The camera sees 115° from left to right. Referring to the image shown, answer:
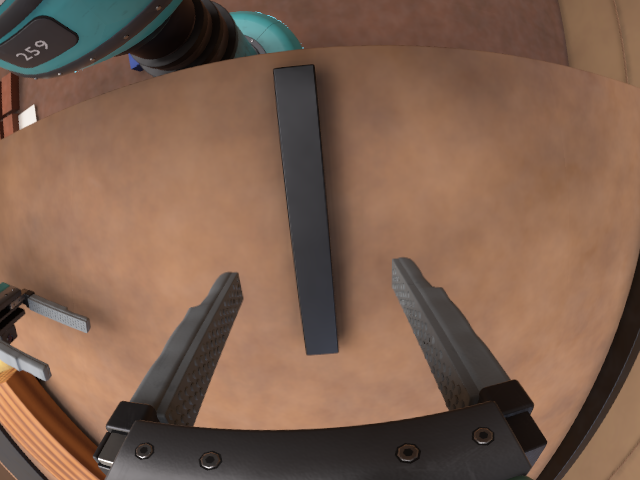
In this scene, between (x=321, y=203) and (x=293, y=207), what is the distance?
0.024 m

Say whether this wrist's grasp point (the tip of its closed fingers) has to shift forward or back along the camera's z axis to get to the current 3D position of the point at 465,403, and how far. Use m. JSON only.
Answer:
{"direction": "back", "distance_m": 0.095}

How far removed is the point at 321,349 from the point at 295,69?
268 mm

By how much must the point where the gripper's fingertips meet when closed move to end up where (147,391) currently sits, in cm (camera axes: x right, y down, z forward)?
(-4.9, 2.4, -8.9)

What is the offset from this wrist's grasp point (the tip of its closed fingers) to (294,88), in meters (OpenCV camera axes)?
(-0.019, -0.145, 0.072)

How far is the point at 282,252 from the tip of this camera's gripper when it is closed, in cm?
14.8

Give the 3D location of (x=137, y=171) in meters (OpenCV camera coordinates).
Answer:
(-0.185, -0.070, 0.281)

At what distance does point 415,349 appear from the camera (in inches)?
13.83

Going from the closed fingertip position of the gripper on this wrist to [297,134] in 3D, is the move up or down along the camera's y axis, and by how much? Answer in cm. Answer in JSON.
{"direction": "up", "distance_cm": 10.8}

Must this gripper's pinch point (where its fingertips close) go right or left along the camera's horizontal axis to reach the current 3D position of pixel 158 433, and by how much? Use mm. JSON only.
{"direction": "left", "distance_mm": 32}

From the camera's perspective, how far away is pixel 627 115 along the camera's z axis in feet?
0.844

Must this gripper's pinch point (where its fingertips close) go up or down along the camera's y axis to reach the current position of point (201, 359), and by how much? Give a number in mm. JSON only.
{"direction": "down", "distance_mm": 21}

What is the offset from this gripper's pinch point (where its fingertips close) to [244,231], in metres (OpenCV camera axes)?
(-0.071, -0.029, 0.136)

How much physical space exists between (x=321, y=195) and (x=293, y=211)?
0.028 metres

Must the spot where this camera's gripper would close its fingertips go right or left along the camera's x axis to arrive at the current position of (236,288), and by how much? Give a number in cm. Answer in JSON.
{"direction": "left", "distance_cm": 4.0}

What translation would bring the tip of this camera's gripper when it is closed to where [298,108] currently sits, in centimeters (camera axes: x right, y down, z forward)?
(-1.5, -12.9, 7.7)

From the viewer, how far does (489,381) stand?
0.234ft

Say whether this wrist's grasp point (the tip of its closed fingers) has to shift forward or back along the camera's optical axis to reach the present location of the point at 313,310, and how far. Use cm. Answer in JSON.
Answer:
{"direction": "forward", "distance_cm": 13.6}

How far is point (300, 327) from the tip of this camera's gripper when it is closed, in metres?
0.187

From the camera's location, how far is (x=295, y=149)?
0.255m
